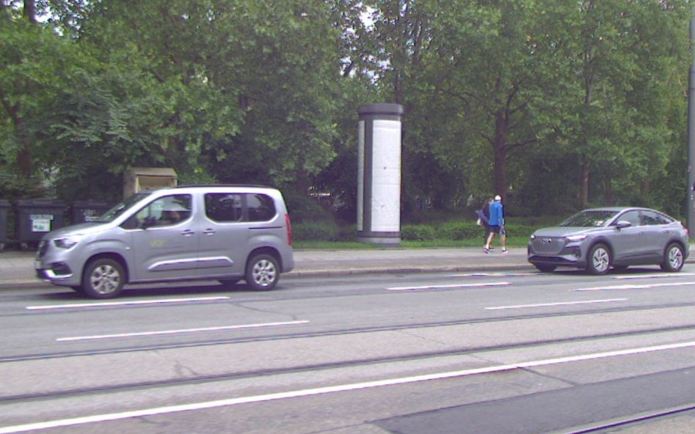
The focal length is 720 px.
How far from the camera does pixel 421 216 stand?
31.4 metres

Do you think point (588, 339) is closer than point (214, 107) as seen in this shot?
Yes

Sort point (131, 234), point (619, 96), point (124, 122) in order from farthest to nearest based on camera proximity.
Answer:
point (619, 96)
point (124, 122)
point (131, 234)

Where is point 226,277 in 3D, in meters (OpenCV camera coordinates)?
(-2.41, 1.15, 14.27)

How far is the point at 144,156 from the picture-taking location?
70.7ft

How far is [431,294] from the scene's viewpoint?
37.8 feet

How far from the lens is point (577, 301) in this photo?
35.8 feet

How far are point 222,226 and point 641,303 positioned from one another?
6774 mm

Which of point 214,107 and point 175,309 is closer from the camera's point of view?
point 175,309

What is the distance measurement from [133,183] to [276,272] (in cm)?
766

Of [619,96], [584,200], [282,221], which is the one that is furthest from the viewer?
[584,200]

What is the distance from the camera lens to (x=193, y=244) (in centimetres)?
1221

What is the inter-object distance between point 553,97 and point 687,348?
21.2 meters

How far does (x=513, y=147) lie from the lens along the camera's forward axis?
128 feet

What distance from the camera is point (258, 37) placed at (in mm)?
20321

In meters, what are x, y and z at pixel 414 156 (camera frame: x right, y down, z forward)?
(3.17, -2.80, 34.61)

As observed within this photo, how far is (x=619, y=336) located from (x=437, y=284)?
5.47m

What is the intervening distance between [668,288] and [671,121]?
2545 cm

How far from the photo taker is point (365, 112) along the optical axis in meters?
23.1

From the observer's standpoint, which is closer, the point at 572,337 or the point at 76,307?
the point at 572,337

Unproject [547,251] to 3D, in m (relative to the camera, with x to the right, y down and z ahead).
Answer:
(4.86, 0.80, 17.78)

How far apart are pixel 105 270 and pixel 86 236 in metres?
0.61

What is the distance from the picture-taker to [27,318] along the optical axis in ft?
27.9
